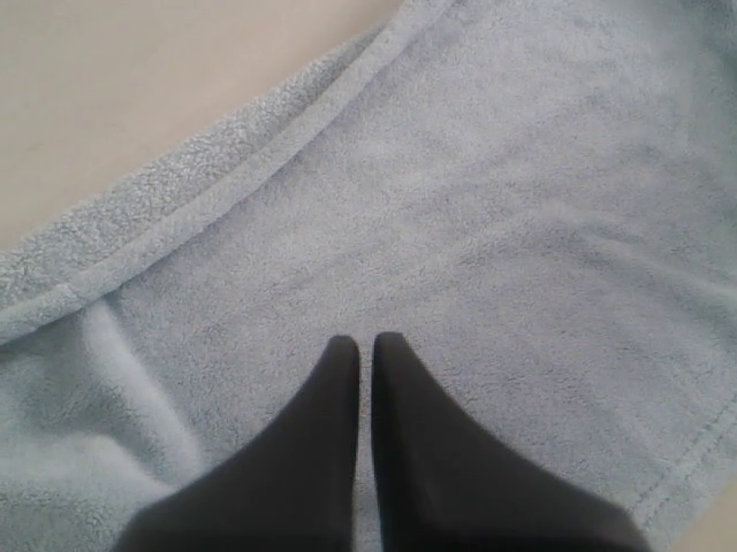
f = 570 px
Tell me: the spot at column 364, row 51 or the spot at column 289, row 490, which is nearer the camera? The spot at column 289, row 490 is nearer the lens.
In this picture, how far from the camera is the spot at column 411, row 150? Roughly 30.7 cm.
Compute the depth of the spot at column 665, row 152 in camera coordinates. It's roughly 32.9 cm from the lens.
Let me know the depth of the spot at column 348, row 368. Roughly 10.0 cm from the viewpoint.
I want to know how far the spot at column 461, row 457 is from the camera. Its depth is about 7.0 cm.
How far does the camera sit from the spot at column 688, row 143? It's roughly 33.3 cm from the lens.
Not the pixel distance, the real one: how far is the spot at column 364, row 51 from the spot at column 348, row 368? I get 26.9 cm.
